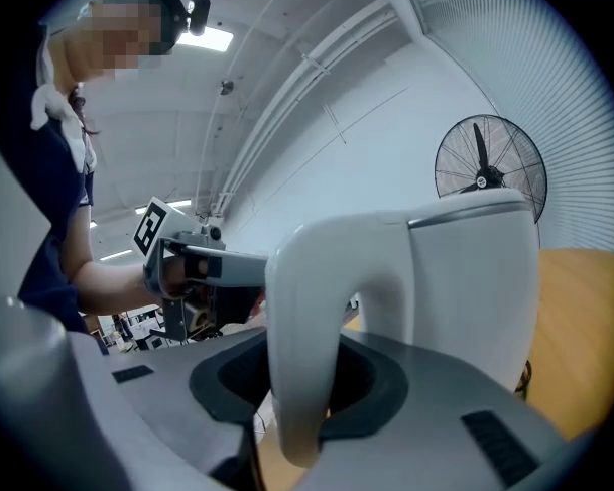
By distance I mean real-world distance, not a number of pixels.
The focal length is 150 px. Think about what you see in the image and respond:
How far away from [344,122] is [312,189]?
0.967 m

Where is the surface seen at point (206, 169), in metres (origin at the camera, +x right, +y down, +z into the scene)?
(-2.326, -1.756, 2.909)

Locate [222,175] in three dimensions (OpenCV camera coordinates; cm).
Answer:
(-206.7, -170.8, 323.3)

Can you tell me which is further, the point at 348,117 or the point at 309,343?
the point at 348,117

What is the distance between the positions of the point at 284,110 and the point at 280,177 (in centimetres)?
109.3

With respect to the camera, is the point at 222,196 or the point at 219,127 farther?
the point at 222,196

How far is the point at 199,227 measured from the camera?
0.549ft

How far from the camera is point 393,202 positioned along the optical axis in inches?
55.67

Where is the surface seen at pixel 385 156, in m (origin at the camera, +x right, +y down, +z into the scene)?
(0.815, -0.914, 1.342)

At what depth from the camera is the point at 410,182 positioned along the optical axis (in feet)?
4.104

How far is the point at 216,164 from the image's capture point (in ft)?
9.837

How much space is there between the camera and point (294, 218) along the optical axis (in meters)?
2.449

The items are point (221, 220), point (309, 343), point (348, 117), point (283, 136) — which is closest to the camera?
point (309, 343)

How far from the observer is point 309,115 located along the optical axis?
1.789 m

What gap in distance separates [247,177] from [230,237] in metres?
2.184

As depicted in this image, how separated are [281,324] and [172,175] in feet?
14.358

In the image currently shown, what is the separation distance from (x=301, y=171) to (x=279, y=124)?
0.752m

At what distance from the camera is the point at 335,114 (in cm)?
155.0

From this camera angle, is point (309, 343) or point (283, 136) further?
point (283, 136)

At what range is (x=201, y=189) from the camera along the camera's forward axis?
3460mm

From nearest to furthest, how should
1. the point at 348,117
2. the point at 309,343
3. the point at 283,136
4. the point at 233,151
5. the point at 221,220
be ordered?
1. the point at 309,343
2. the point at 348,117
3. the point at 283,136
4. the point at 233,151
5. the point at 221,220

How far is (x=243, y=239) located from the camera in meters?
3.938

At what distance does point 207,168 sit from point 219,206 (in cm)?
96.4
